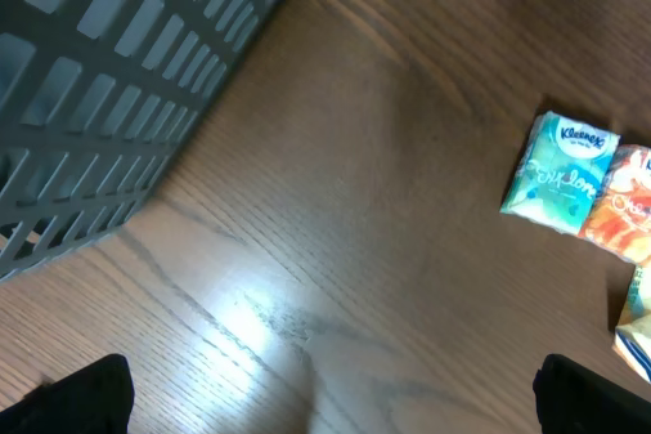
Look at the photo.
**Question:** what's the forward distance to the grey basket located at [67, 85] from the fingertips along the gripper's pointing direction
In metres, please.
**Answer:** 0.089 m more.

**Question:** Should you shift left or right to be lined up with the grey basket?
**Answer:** Easy: left.

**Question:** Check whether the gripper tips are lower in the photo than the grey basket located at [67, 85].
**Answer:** Yes.

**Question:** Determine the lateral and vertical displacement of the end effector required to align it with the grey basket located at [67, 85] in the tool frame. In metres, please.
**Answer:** It's 0.095 m left and 0.054 m up.

